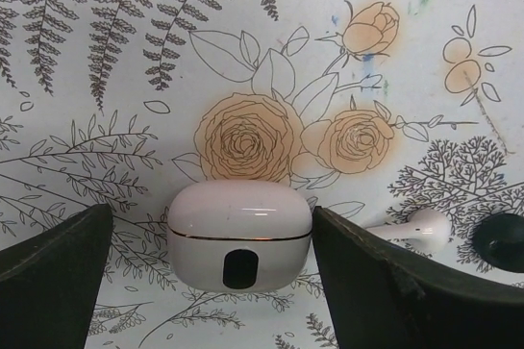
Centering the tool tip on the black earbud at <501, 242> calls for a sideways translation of 12.1 centimetres right.
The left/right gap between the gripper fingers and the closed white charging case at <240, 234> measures 1.1 centimetres right.
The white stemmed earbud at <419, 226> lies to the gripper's right.
